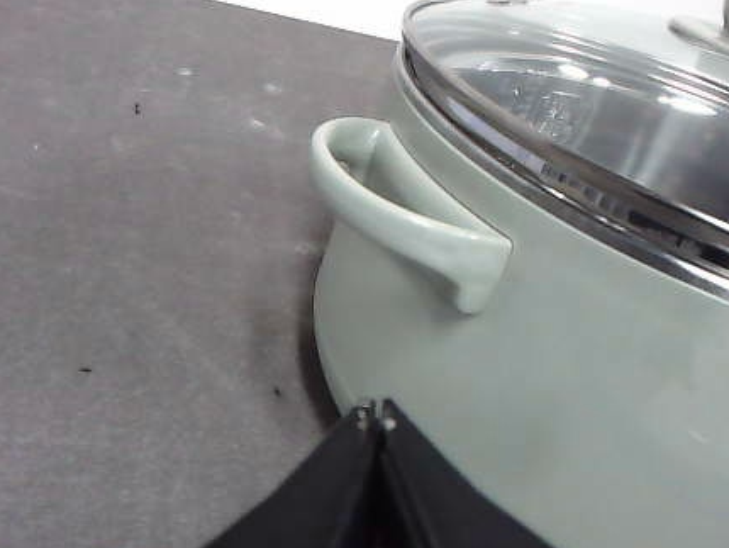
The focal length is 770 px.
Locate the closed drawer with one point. Closed drawer not visible
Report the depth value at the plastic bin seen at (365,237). Plastic bin not visible
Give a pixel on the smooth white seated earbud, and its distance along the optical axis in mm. Not visible
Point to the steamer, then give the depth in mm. (617,372), 200 mm
